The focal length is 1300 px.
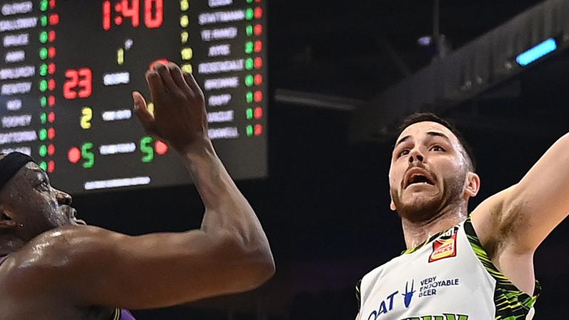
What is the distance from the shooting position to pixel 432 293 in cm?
325

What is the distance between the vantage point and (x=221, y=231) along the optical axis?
277cm

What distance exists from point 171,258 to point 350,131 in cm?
1092

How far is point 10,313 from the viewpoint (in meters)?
2.90

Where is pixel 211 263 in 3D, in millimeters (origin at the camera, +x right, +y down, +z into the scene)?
(-154, 219, 2750)

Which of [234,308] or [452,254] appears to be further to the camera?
[234,308]

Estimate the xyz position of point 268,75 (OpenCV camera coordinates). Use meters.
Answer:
(-0.09, -0.50, 7.62)

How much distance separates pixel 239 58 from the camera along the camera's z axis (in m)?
7.70

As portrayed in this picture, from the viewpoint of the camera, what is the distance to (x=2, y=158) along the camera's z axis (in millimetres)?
3089

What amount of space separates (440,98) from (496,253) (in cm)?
810

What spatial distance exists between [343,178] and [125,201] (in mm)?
4034

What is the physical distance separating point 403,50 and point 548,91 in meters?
1.89

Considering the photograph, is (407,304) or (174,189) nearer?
(407,304)

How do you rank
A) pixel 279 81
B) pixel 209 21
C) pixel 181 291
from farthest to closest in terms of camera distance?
pixel 279 81
pixel 209 21
pixel 181 291

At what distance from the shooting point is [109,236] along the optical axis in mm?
2854

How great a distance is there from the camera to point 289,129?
590 inches

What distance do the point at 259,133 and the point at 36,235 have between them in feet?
15.0

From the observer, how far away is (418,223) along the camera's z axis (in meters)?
3.53

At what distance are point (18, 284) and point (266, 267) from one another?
557 millimetres

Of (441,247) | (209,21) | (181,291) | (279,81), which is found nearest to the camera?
(181,291)

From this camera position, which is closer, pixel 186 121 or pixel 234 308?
pixel 186 121

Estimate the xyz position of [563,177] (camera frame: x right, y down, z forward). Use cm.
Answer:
(67, 4, 310)

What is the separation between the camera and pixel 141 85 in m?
7.90
